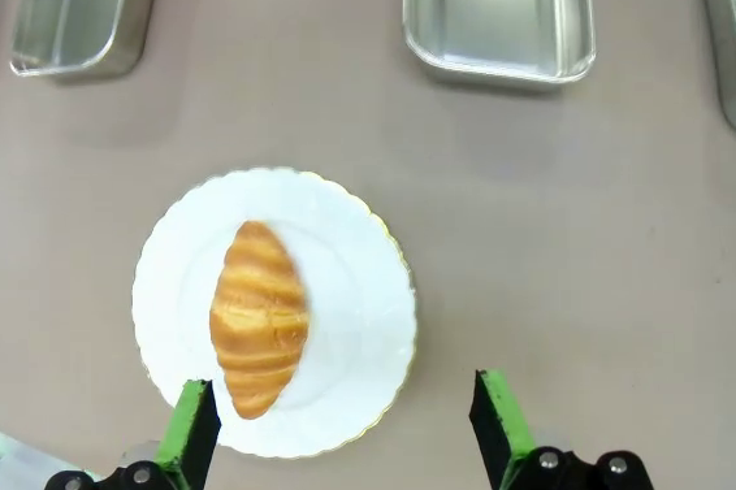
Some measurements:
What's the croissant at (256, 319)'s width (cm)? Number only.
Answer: 6.9
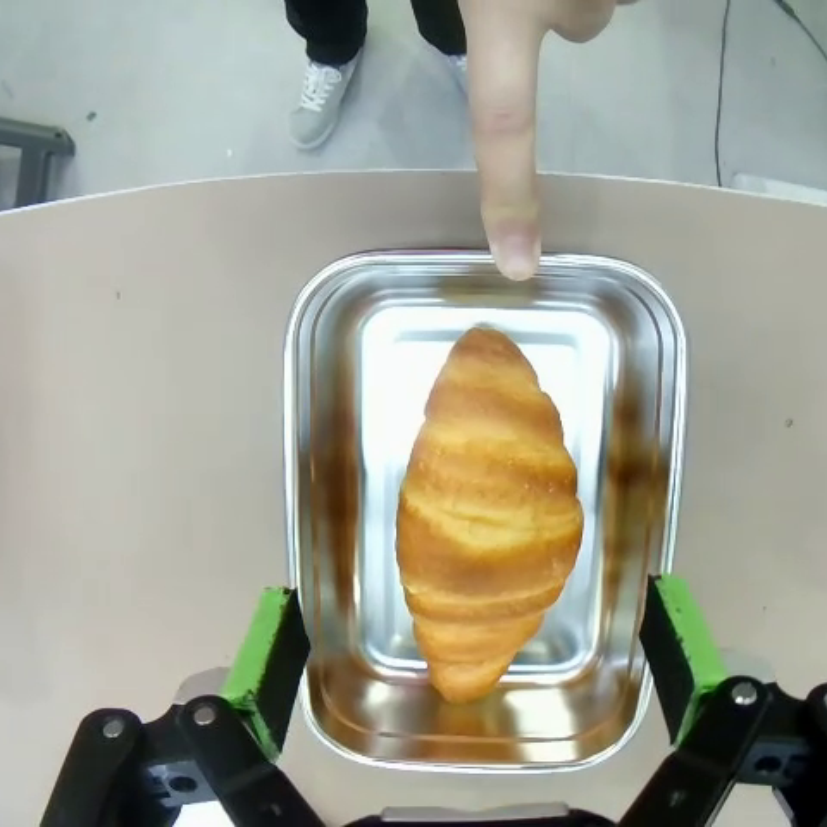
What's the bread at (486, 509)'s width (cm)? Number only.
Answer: 6.5
